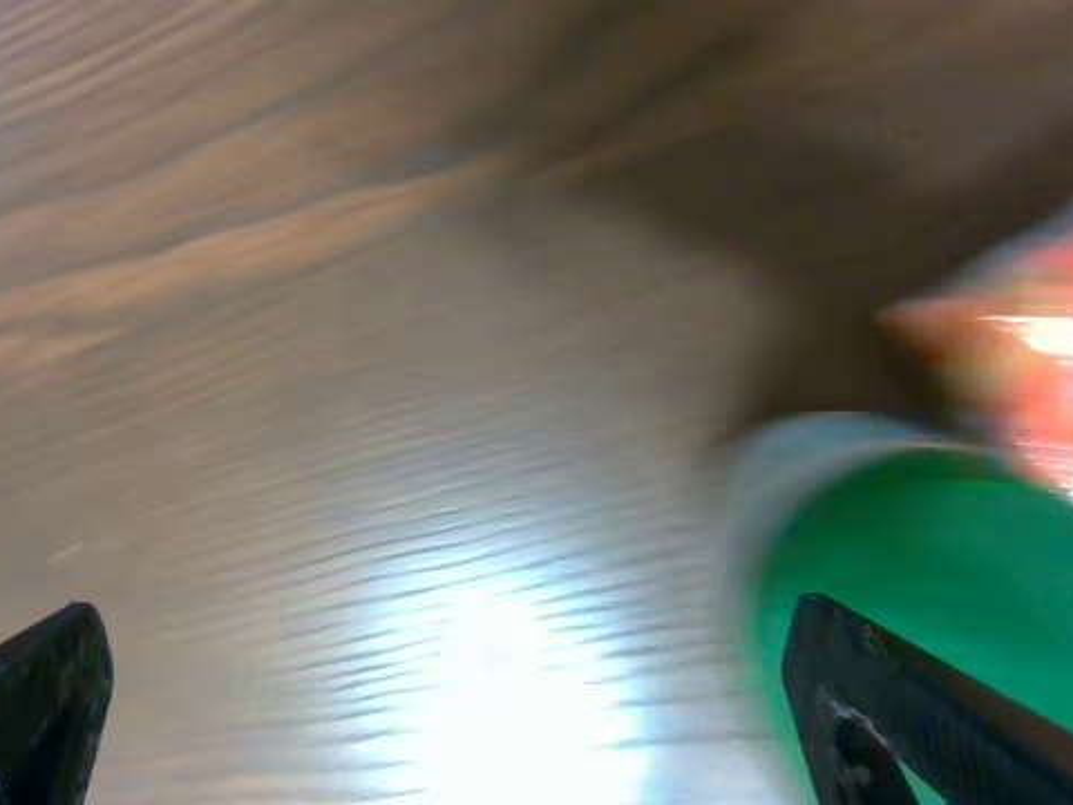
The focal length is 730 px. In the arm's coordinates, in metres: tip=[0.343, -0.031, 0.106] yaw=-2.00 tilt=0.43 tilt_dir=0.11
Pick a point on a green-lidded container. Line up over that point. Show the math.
Green-lidded container: pixel (890, 517)
Where the gripper would land: (528, 497)
Gap right in the image: about 0.068 m
Gap up in the image: about 0.016 m, after correcting for the viewing angle (in raw pixels, the point is below the landing spot)
Image right, in the arm's axes = (cos(yaw), sin(yaw)) = (cos(-2.00), sin(-2.00)) = (-0.416, -0.909)
Image up, in the arm's axes = (-sin(yaw), cos(yaw)) = (0.909, -0.416)
Move = gap right * image right + gap up * image up = 0.068 * (-0.416, -0.909) + 0.016 * (0.909, -0.416) = (-0.014, -0.068) m
New position = tip + move = (0.343, -0.031) + (-0.014, -0.068) = (0.329, -0.099) m
Distance to move = sqrt((-0.014)^2 + (-0.068)^2) = 0.069 m
Lined up before moving (within 0.02 m)? 0.069 >= 0.02, so no
